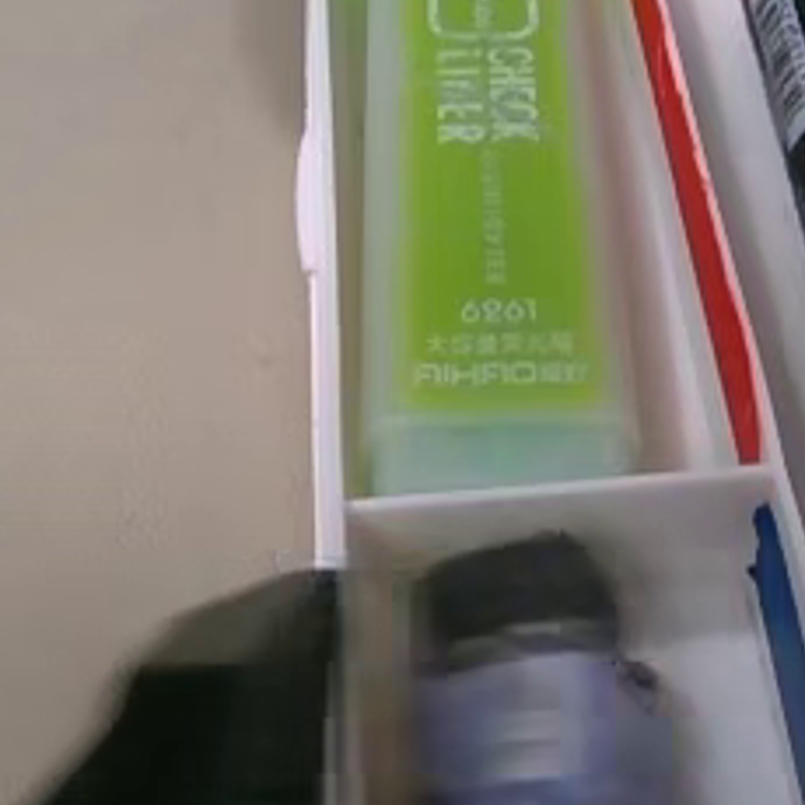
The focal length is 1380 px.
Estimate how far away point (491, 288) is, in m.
0.135
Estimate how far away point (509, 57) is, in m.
0.151
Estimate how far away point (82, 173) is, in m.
0.171
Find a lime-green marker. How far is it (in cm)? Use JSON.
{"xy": [495, 379], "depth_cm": 13.0}
